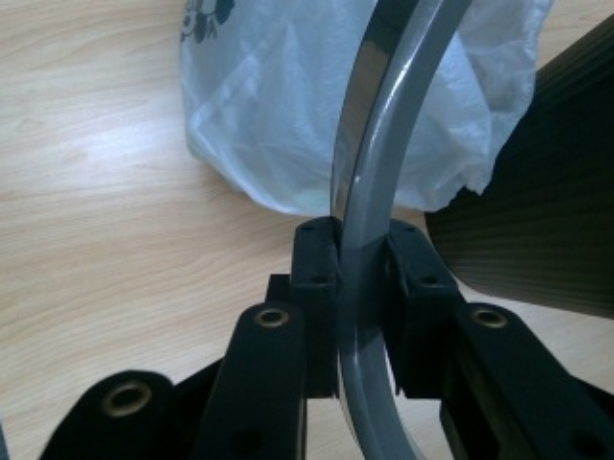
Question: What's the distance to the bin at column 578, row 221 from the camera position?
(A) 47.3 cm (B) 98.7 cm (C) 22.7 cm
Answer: C

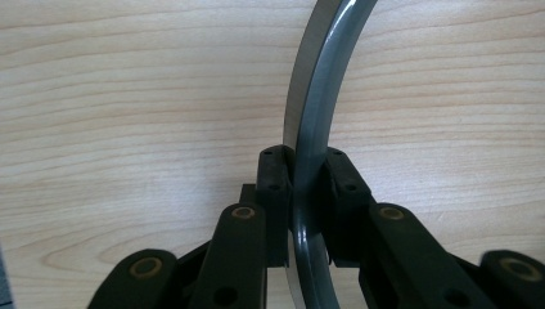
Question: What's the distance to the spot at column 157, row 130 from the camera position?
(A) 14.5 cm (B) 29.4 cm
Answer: A

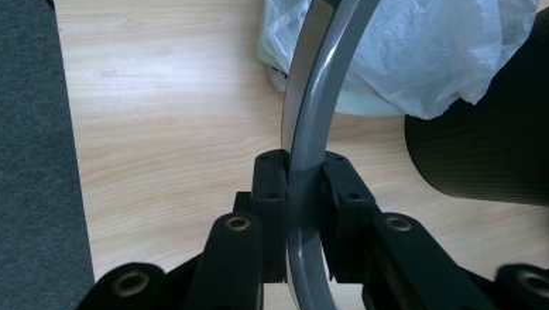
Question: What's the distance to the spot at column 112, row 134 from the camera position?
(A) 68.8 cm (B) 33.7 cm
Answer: B

